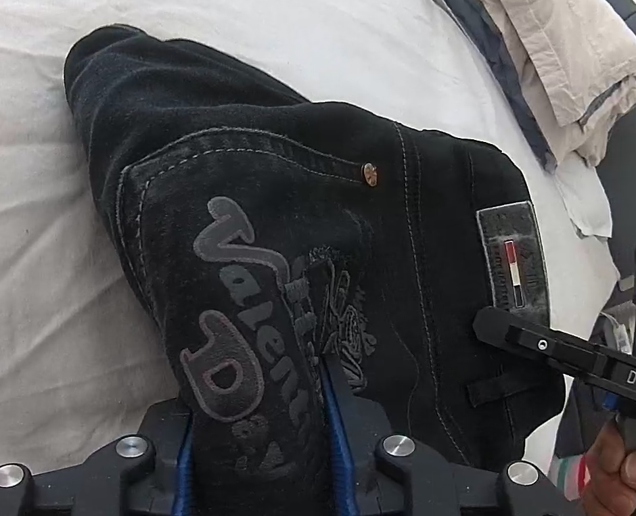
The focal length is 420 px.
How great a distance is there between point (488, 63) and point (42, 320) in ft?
3.642

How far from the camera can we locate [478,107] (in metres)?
0.604

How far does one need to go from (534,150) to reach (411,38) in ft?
2.012

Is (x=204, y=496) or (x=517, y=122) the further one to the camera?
(x=517, y=122)

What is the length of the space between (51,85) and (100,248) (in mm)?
72

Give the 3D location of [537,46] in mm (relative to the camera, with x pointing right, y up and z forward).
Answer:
(581, 535, 866)

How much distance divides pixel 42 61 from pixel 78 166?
0.174 feet

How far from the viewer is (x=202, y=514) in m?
0.082

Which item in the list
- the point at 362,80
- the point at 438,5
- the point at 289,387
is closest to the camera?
the point at 289,387

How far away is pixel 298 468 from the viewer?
0.085m

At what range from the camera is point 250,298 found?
0.089 m

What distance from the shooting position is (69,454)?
9.5cm

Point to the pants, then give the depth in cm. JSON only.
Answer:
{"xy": [277, 228], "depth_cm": 10.8}

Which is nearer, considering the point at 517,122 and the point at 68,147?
the point at 68,147

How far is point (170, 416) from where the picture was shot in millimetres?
87

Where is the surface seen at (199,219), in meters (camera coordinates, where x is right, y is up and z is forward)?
(-0.027, 0.009, 0.093)

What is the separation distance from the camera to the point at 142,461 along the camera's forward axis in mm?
68

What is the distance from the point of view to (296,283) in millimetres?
105
